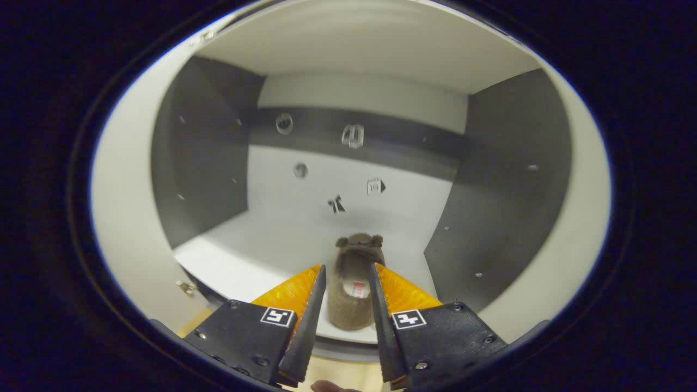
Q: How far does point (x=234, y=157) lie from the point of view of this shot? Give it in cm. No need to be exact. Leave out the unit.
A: 33
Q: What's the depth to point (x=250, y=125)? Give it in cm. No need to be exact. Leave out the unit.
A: 34
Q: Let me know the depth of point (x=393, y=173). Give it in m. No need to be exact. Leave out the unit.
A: 0.34
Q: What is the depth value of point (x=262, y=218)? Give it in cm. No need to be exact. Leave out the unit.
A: 41
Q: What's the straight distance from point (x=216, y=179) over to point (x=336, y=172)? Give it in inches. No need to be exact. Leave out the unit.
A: 10
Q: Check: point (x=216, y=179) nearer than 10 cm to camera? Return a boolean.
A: False
